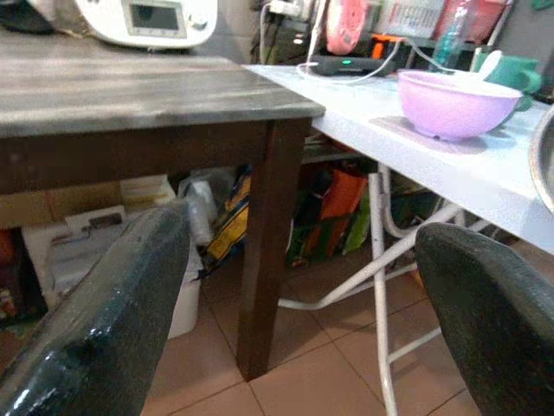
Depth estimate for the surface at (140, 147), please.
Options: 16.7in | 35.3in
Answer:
16.7in
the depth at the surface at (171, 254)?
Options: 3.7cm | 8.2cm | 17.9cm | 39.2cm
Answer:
8.2cm
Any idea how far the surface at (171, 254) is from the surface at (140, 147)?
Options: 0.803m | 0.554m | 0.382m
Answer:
0.382m
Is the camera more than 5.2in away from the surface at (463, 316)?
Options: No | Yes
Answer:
No
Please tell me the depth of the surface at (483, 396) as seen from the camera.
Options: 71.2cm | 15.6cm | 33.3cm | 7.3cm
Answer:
7.3cm
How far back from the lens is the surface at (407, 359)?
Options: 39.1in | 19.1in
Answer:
39.1in
